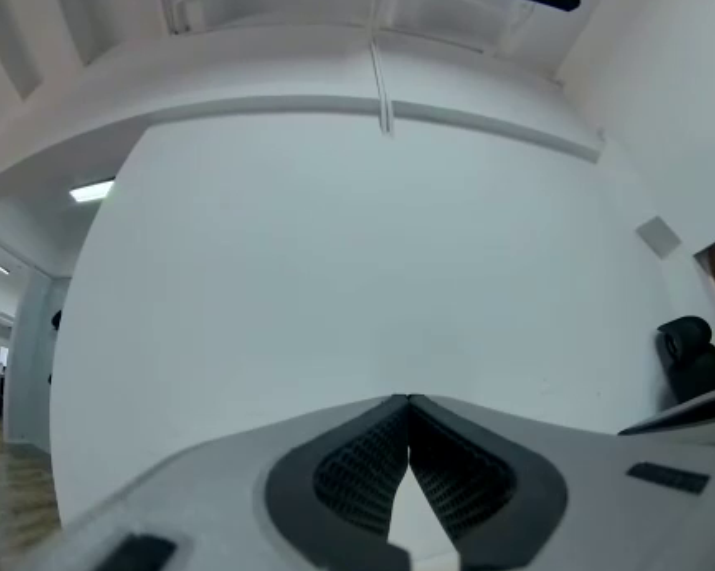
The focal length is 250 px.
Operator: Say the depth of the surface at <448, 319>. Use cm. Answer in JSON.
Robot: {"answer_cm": 58.2}
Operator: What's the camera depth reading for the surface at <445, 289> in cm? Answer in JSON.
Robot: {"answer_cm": 61.3}
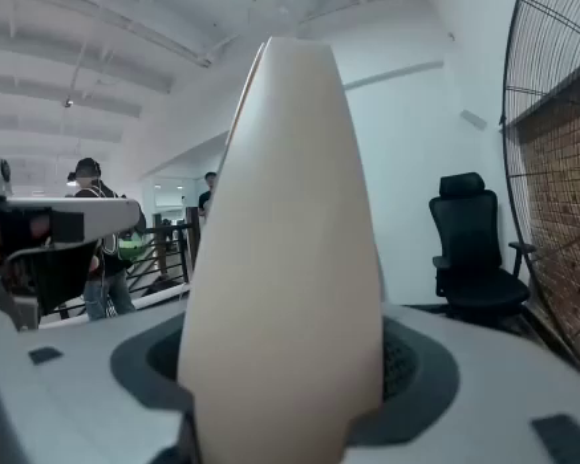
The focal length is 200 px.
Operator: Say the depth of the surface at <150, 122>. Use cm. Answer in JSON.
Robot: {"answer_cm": 340.0}
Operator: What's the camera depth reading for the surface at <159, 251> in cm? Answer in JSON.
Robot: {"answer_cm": 382.4}
